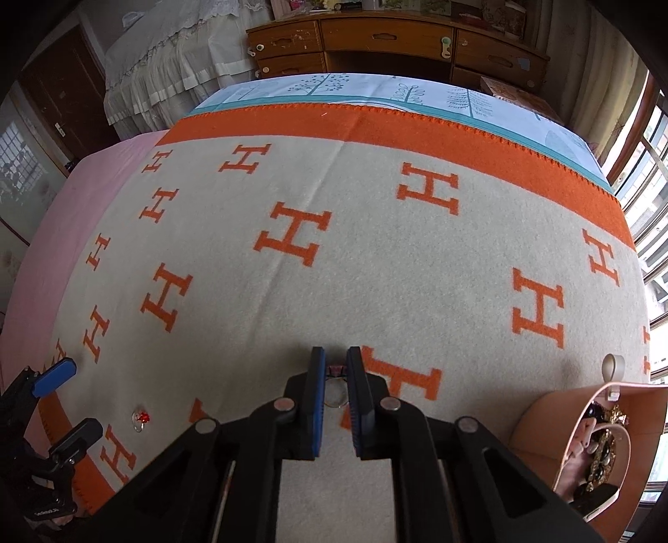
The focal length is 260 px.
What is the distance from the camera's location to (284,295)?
15.0cm

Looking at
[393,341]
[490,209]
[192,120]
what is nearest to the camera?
[393,341]

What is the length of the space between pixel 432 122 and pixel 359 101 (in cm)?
9.4

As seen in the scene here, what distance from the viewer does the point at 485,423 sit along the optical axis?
0.343 ft

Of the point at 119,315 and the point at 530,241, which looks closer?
the point at 530,241

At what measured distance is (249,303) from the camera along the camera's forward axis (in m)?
0.151

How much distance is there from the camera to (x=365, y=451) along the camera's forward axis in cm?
6.6

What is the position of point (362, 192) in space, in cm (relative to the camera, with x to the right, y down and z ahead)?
(2.0, -6.9, 17.5)

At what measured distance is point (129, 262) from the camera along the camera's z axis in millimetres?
186

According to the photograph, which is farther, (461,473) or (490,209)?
(490,209)

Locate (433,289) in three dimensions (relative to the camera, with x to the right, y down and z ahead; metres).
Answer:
(0.057, 0.001, 0.139)

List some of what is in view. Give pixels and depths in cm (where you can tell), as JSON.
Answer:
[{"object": "small dark-red setting", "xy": [337, 371], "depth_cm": 12.5}, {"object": "open peach-pink jewelry box", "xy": [585, 401]}]

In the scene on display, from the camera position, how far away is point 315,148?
0.672ft

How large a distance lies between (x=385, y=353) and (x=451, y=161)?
0.551ft

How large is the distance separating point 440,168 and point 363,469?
0.215m

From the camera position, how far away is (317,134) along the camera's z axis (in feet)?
0.706

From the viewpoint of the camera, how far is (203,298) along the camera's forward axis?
0.515 feet

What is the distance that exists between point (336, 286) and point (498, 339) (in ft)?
0.330
